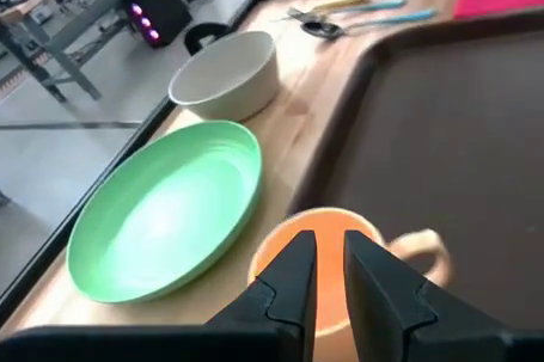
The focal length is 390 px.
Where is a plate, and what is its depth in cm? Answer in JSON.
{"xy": [169, 209], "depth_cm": 48.6}
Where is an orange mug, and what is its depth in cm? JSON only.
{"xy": [325, 220], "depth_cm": 25.9}
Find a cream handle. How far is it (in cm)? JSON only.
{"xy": [416, 244], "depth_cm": 24.3}
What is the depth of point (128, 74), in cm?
377.6
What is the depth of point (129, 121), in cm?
307.7
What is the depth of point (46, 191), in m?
2.831
